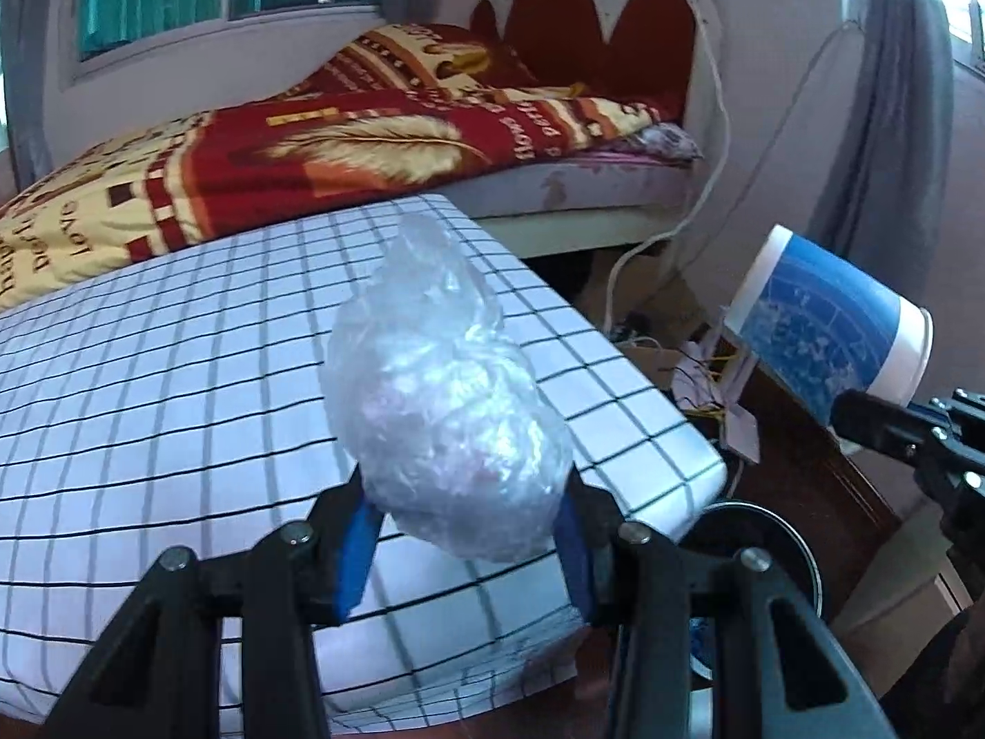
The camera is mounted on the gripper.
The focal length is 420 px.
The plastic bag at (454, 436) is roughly 4.6 centimeters across.
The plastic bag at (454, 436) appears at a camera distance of 8.2 centimeters.
